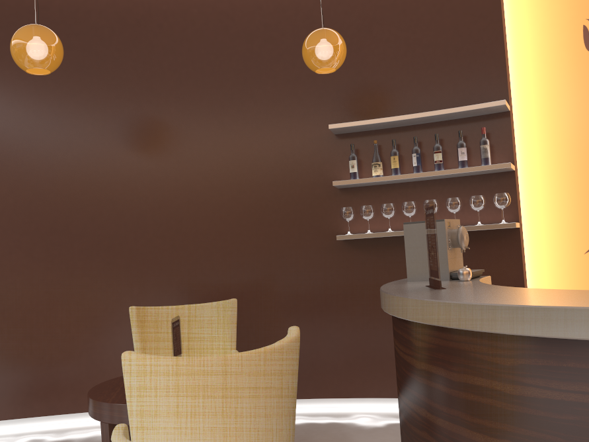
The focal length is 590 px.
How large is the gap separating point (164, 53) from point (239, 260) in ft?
6.13

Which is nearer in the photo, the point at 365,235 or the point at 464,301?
the point at 464,301

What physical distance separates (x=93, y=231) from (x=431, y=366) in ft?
11.2

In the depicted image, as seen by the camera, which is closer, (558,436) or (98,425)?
(558,436)

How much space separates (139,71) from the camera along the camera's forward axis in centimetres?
499

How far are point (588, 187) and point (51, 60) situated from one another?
13.4 ft

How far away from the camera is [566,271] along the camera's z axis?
15.9 feet

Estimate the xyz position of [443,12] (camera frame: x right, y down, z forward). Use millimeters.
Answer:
(1156, -1622, 4569)

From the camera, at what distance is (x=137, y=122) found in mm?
4964

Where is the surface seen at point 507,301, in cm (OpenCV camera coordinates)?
(74, 28, 205)

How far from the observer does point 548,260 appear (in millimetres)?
4935

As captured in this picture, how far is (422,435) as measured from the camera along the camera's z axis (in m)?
2.51

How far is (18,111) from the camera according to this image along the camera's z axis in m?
4.89

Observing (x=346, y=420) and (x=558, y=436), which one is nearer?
(x=558, y=436)

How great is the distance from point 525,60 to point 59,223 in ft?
13.7

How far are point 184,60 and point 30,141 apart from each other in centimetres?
145

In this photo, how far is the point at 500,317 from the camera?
1.98 metres

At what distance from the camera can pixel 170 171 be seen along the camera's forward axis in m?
4.95

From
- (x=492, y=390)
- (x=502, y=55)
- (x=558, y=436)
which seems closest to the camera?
(x=558, y=436)

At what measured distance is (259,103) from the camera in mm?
4933

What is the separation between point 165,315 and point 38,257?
1471mm

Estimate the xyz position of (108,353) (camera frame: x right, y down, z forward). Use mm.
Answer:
(-1543, 1096, 4859)

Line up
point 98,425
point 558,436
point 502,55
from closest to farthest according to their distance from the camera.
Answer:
point 558,436, point 502,55, point 98,425
